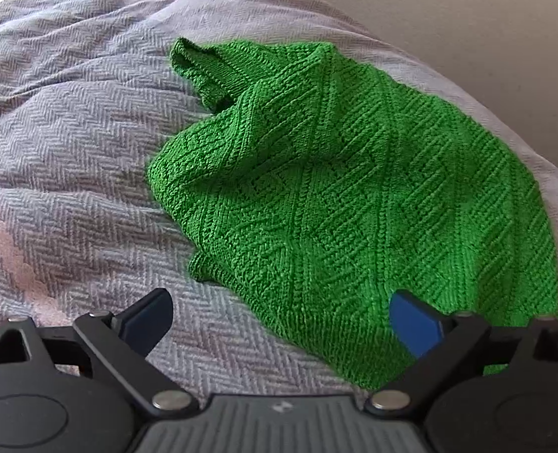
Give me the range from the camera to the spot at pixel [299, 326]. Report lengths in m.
0.247 m
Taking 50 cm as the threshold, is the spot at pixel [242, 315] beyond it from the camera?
no
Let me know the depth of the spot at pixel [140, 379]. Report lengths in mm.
69 mm
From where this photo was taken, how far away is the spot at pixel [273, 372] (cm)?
25.9 cm
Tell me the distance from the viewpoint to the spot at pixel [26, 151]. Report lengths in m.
0.340 m
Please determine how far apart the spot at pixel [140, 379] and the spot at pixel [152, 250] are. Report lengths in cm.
24.9 cm
